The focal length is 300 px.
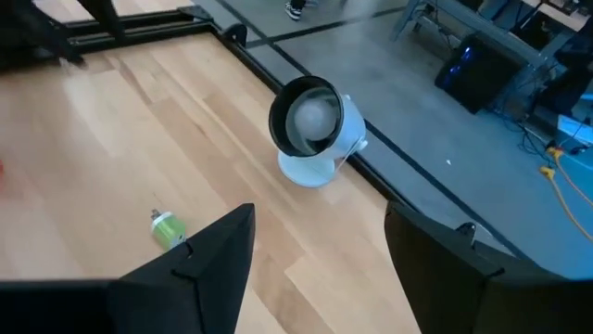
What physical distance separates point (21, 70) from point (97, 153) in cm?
21.8

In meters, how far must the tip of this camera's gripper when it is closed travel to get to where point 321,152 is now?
0.281

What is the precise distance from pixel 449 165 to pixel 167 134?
203.8 cm

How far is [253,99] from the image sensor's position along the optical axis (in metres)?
0.611

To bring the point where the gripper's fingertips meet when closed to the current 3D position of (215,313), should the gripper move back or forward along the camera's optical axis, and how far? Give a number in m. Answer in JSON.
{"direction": "back", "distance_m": 0.040}

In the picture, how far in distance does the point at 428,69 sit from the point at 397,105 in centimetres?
87.5

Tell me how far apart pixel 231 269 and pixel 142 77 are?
1.912 feet

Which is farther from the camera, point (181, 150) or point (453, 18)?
point (453, 18)

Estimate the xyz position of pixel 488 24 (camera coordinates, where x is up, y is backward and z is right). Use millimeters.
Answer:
(1172, -2503, 1626)

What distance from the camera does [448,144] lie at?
87.89 inches

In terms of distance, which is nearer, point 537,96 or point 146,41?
point 146,41

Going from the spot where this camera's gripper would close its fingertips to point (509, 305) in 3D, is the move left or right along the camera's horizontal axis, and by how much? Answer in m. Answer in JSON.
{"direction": "right", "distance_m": 0.027}

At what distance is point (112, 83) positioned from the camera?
1.742ft

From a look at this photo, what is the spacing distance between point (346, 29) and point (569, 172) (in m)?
2.288

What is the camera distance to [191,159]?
482 mm

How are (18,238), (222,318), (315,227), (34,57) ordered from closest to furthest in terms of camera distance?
(222,318) → (18,238) → (315,227) → (34,57)

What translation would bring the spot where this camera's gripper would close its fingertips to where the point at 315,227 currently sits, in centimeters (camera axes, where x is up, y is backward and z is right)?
(-8.0, -36.0, 2.1)

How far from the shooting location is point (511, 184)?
2154 millimetres

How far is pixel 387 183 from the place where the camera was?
1.802ft

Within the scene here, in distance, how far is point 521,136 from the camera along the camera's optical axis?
2.609 meters

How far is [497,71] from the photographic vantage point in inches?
95.27

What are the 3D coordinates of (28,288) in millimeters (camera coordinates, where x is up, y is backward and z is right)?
(-14, -35, -31)

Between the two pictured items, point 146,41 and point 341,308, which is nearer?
point 341,308

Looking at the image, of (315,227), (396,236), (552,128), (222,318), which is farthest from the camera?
(552,128)

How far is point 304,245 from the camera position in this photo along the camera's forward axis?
44.4 centimetres

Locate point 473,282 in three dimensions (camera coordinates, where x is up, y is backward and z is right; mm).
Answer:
(-24, -61, 37)

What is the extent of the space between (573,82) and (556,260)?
177.6cm
